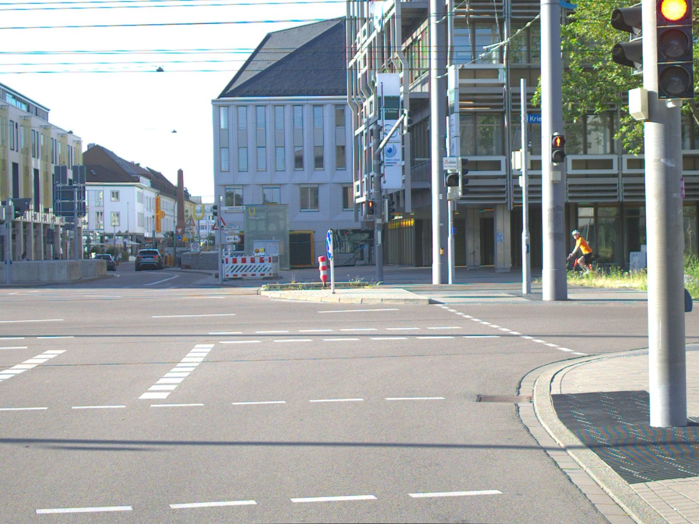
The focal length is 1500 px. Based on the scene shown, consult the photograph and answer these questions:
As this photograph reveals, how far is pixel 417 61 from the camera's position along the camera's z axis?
66861 mm

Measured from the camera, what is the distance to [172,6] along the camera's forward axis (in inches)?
1341

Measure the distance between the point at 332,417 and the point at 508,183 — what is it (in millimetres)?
55002

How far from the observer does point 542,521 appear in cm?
801

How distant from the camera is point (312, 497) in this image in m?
8.66

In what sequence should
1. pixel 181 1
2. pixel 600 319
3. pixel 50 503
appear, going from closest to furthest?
pixel 50 503, pixel 600 319, pixel 181 1

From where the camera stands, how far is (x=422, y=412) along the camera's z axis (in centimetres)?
1269

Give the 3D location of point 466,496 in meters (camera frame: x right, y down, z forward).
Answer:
(0.68, 1.36, 8.69)

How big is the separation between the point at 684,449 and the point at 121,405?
16.9 ft

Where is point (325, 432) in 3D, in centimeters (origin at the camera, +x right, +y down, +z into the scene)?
(-18, 128, 1134)

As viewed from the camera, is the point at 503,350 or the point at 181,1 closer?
the point at 503,350

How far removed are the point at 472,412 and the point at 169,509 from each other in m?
4.75

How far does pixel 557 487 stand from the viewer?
895 centimetres

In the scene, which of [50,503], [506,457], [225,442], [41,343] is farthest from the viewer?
[41,343]

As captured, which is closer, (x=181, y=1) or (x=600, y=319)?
(x=600, y=319)

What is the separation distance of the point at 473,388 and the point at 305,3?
68.9 feet

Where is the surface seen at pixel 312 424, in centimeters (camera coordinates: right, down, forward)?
(-29, 128, 1190)

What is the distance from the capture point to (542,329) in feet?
74.5

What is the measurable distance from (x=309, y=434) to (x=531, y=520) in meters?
3.54

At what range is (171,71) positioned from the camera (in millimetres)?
37100

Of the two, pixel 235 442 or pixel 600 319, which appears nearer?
pixel 235 442

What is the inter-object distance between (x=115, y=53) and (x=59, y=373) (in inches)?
727

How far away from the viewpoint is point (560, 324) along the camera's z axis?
77.9 feet
